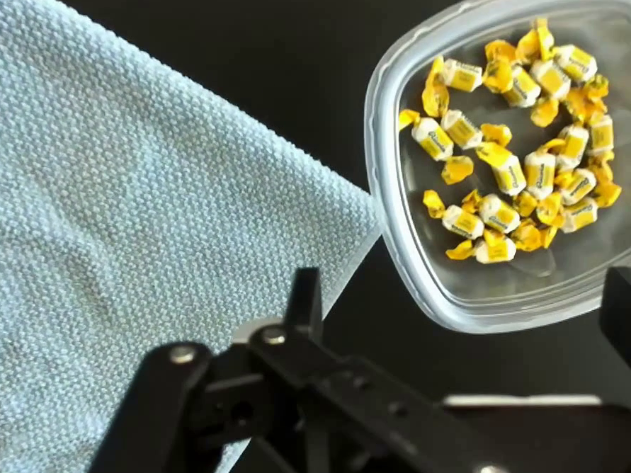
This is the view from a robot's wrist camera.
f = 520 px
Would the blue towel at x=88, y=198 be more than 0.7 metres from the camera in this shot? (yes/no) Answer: no
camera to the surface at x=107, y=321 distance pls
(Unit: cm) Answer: 31.2 centimetres, roughly.
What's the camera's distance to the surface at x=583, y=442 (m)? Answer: Close to 0.084 metres.
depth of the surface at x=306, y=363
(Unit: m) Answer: Roughly 0.109 metres.
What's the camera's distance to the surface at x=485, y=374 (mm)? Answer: About 345 millimetres.
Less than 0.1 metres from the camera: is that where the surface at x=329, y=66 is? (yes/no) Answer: no
